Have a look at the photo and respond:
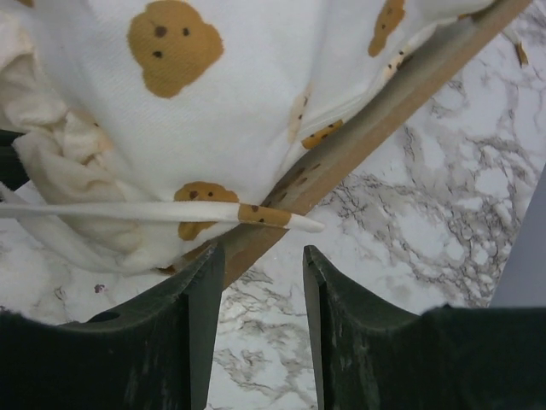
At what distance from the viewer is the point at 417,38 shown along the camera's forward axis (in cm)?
25.6

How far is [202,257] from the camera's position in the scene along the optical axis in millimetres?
124

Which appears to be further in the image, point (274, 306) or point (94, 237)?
point (274, 306)

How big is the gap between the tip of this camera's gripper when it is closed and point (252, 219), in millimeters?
42

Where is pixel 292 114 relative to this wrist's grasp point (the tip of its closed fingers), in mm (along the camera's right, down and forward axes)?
(15, -69, 30)

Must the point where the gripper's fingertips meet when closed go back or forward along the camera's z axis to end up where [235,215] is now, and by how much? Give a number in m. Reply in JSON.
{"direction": "forward", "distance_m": 0.036}

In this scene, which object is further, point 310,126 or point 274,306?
point 274,306

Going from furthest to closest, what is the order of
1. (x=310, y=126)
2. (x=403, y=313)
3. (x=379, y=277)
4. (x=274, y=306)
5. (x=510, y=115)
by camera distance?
(x=510, y=115) → (x=379, y=277) → (x=274, y=306) → (x=310, y=126) → (x=403, y=313)

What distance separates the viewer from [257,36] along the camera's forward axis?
0.153 metres

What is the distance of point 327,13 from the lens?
163 mm

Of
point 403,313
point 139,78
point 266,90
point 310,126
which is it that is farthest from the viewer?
point 310,126

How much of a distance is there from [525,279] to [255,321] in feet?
1.202

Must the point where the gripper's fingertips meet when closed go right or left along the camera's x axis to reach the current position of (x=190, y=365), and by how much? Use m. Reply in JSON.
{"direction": "left", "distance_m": 0.018}

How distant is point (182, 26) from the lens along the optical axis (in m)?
0.138

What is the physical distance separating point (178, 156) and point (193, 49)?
0.048m

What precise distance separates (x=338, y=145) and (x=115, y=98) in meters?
0.143

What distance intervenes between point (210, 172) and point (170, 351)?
0.108 m

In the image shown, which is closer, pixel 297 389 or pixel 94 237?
pixel 94 237

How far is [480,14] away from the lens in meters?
0.257

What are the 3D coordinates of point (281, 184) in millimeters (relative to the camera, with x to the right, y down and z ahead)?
(5, -17, 242)

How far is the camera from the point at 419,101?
224 mm

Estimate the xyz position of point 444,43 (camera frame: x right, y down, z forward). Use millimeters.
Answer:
(132, -128, 259)

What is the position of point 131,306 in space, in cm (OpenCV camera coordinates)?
(-3.5, 2.4, 8.1)

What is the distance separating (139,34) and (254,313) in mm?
290

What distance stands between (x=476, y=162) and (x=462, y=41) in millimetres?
233

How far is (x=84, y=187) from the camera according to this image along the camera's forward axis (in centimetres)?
16.9

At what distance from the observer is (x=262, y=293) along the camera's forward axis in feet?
1.176
